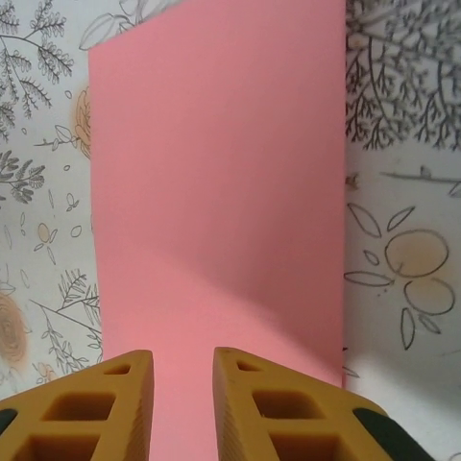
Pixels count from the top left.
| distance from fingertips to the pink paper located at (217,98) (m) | 0.075 |
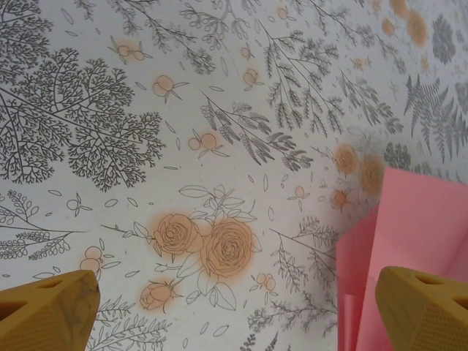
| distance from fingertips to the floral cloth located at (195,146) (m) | 0.120 |
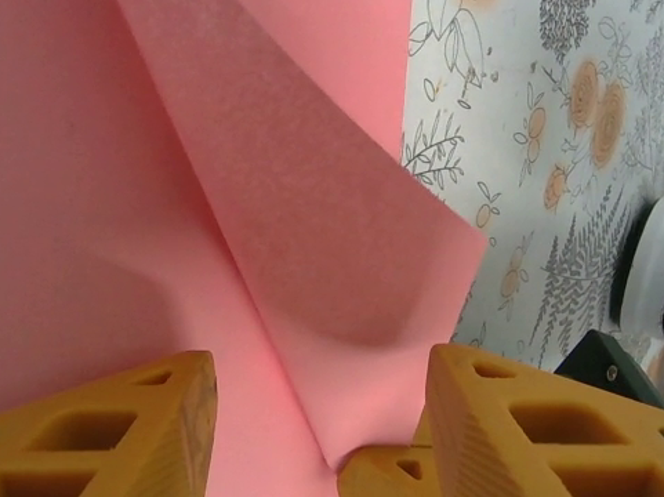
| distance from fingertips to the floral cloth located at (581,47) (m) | 0.174 |
